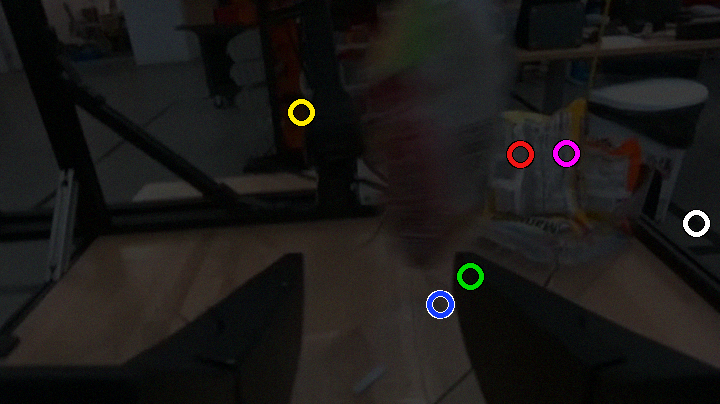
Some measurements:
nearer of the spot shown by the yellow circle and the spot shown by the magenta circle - The spot shown by the magenta circle
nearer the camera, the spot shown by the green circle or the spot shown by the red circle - The spot shown by the green circle
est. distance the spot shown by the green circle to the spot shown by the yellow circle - 2745 millimetres
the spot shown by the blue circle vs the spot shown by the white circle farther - The spot shown by the white circle
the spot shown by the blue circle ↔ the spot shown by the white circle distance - 2291 millimetres
